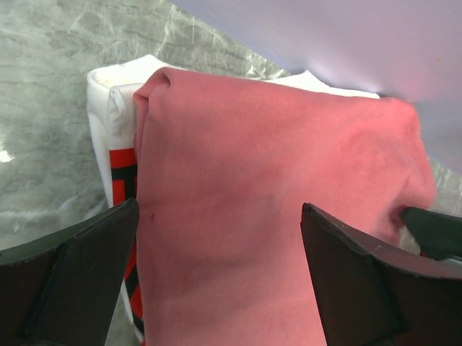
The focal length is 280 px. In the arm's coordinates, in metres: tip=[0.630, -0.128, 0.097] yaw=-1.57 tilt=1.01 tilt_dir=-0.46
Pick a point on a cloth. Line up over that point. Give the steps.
Cloth: pixel (234, 151)
Spot straight below the gripper: (210, 206)
Offset right in the picture ≈ 0.012 m
Offset up in the picture ≈ 0.031 m
Picture right, in the arm's axes = (cos(yaw), sin(yaw)) = (cos(-1.57), sin(-1.57)) = (0.001, -1.000)
Picture up, in the arm's axes = (-sin(yaw), cos(yaw)) = (1.000, 0.001)
Move = offset right * picture right + offset up * picture up = 0.012 * (0.001, -1.000) + 0.031 * (1.000, 0.001) = (0.031, -0.012) m
Goal = tip + move = (0.630, -0.128) + (0.031, -0.012) = (0.661, -0.140) m
Distance to move = sqrt(0.031^2 + (-0.012)^2) = 0.033 m
Lined up to begin with (within 0.02 m)? 0.033 >= 0.02, so no
